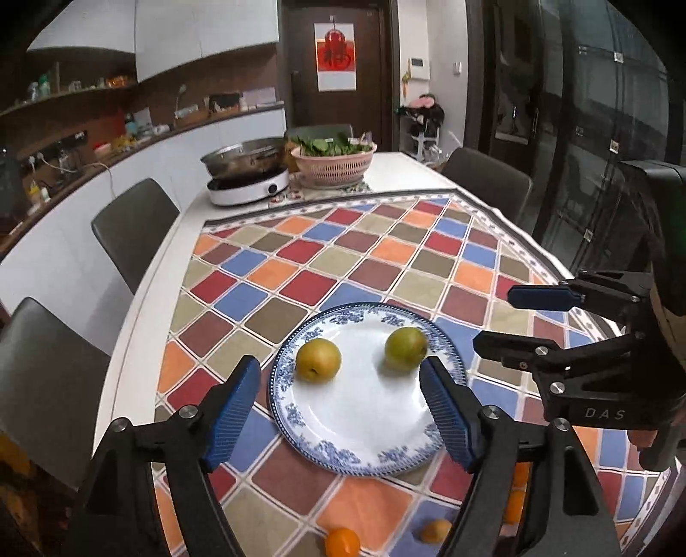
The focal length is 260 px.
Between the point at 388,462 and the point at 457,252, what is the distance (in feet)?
1.281

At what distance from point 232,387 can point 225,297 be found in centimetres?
33.7

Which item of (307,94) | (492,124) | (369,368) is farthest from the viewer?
(307,94)

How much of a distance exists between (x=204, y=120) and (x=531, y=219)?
2261mm

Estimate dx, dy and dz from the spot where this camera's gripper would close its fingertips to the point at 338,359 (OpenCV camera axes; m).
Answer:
(-0.001, 0.037, 0.141)

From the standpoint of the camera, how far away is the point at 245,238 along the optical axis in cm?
53.0

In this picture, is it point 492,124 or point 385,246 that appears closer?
point 385,246

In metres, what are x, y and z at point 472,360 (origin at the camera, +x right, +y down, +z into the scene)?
(0.164, 0.086, 0.291)

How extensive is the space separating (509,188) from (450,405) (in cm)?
77.1

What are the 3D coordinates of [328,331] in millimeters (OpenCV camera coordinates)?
(-14, 51, 328)

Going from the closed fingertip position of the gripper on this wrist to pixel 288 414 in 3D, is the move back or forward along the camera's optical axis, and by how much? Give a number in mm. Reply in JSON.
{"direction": "forward", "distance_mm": 114}

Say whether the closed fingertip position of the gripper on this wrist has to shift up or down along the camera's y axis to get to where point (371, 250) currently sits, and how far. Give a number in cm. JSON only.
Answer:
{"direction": "up", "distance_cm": 10.9}

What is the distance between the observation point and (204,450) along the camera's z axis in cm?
6.2

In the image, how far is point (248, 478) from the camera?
0.201m

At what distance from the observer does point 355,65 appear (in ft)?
5.350

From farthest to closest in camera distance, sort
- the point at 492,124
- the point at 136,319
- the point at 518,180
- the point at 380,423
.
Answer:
the point at 492,124 > the point at 518,180 > the point at 136,319 > the point at 380,423

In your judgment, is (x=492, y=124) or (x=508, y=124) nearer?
(x=492, y=124)

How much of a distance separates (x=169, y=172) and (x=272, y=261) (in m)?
1.620

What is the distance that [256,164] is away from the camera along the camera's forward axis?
601 mm

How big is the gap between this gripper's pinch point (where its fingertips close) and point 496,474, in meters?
0.093

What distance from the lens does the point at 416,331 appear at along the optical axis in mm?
274

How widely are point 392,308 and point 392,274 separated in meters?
0.090

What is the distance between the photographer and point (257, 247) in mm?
503

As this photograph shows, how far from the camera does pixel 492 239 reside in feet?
1.629

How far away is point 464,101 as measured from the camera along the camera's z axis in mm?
1381

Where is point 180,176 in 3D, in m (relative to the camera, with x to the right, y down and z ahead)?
(-1.149, -0.826, 1.520)

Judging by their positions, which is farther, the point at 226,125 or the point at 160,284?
the point at 226,125
